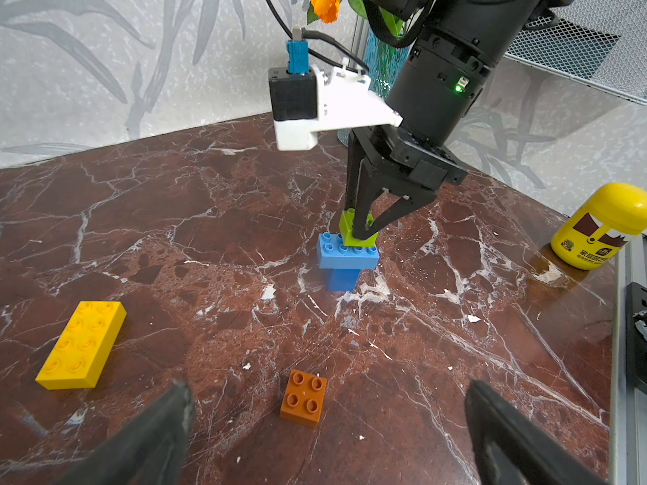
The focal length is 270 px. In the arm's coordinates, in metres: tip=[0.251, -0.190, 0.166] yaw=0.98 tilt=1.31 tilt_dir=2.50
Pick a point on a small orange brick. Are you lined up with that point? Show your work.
Small orange brick: pixel (304, 396)
Spot straight below the gripper: (293, 481)
Offset right in the picture ≈ 0.002 m
Offset up in the picture ≈ 0.049 m
Picture right, in the arm's axes = (cos(yaw), sin(yaw)) = (cos(0.98), sin(0.98)) = (0.557, 0.830)
Picture up, in the arm's axes = (-sin(yaw), cos(yaw)) = (-0.830, 0.557)
Move = offset right · picture right + offset up · picture up = 0.002 · (0.557, 0.830) + 0.049 · (-0.830, 0.557) = (-0.040, 0.029) m
New position = tip + move = (0.251, -0.190) + (-0.040, 0.029) = (0.211, -0.161) m
Length of the move = √((-0.040)² + 0.029²) = 0.049 m
Lined up (within 0.02 m)? 0.049 ≥ 0.02, so no
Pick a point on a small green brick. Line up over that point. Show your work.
Small green brick: pixel (355, 243)
Spot straight below the gripper: (293, 481)
Offset right in the picture ≈ 0.042 m
Offset up in the picture ≈ 0.167 m
Picture right, in the arm's axes = (cos(yaw), sin(yaw)) = (cos(0.98), sin(0.98)) = (0.557, 0.830)
Picture up, in the arm's axes = (-sin(yaw), cos(yaw)) = (-0.830, 0.557)
Move = offset right · picture right + offset up · picture up = 0.042 · (0.557, 0.830) + 0.167 · (-0.830, 0.557) = (-0.115, 0.128) m
New position = tip + move = (0.251, -0.190) + (-0.115, 0.128) = (0.136, -0.062) m
Length of the move = √((-0.115)² + 0.128²) = 0.172 m
Lined up before moving (within 0.02 m)? 0.172 ≥ 0.02, so no
